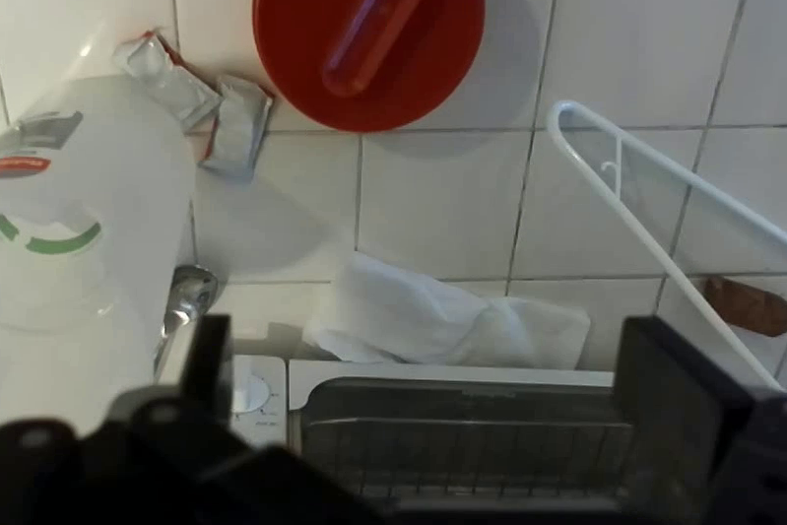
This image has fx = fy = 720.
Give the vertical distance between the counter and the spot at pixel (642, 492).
It's 3.5 inches up.
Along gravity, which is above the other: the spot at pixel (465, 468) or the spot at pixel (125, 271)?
The spot at pixel (125, 271) is higher.
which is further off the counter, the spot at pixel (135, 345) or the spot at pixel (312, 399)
It's the spot at pixel (135, 345).
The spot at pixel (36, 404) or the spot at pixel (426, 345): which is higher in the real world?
The spot at pixel (36, 404) is higher.
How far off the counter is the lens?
It's 17.4 inches up.
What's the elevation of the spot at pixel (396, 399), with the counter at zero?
It's 2.1 inches up.
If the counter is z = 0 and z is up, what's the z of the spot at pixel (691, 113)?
It's 0.0 inches up.
